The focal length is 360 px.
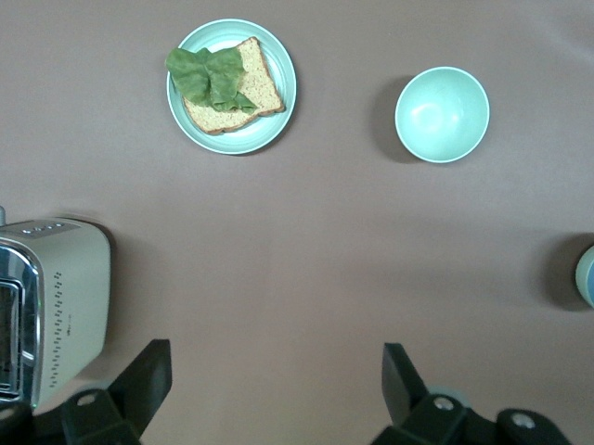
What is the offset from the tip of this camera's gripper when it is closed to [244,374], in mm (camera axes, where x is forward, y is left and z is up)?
(476, 89, -202)

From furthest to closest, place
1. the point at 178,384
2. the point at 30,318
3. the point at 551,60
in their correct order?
the point at 178,384
the point at 551,60
the point at 30,318

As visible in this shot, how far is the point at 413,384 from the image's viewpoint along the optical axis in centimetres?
11.6

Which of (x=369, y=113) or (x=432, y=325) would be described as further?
(x=432, y=325)

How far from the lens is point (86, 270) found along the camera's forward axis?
0.531 m

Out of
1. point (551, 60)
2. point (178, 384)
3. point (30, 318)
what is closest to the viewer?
point (30, 318)

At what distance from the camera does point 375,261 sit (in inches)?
23.80

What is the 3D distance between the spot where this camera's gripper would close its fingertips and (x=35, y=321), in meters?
0.440

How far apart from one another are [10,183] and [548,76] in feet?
2.919

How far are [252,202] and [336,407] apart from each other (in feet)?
1.297

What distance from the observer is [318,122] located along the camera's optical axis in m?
0.575

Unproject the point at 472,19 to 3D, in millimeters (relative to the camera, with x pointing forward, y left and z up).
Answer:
(545, -265, 318)

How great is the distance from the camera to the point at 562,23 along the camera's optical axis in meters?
0.543

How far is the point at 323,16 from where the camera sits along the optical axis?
55.1cm

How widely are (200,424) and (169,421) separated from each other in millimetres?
59

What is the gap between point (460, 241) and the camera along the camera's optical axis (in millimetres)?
596

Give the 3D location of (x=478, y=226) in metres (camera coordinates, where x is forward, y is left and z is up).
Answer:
(0.592, -0.295, 0.000)

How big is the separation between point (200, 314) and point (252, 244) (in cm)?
15.8

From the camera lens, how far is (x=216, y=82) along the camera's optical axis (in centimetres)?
53.1

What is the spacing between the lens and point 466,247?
0.597m

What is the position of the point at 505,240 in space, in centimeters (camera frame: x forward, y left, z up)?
(59.4, -34.1, -2.3)

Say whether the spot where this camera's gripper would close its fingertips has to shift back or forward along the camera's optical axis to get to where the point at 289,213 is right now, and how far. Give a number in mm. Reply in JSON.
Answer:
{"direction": "forward", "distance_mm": 433}

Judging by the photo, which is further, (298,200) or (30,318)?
(298,200)

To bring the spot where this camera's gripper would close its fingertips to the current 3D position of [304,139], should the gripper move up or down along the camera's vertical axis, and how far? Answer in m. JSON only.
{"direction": "up", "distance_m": 0.202}

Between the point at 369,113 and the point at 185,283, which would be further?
the point at 185,283

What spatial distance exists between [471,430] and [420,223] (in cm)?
52.1

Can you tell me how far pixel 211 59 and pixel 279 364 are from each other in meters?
0.515
